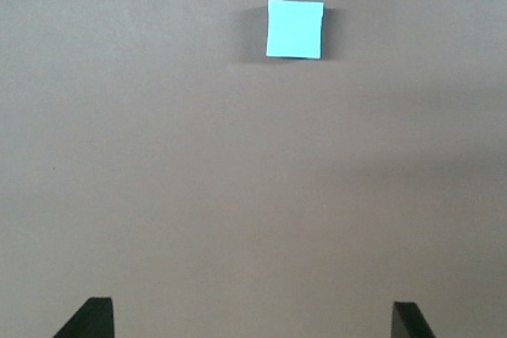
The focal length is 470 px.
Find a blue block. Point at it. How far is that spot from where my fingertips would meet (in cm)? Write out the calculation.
Where the fingertips would meet: pixel (253, 329), depth ≈ 16.4 cm
Blue block: pixel (294, 20), depth ≈ 55.3 cm
Ahead = object depth − fingertip depth = 55.3 − 16.4 = 38.9 cm
Right of the fingertips ≈ 2.4 cm
Down from the fingertips ≈ -21.5 cm
Total distance = √(ahead² + right² + down²) = √(38.9² + 2.4² + (-21.5)²) = 44.5 cm
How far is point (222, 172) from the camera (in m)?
0.603
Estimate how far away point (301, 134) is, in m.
0.592
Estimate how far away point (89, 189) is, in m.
0.611
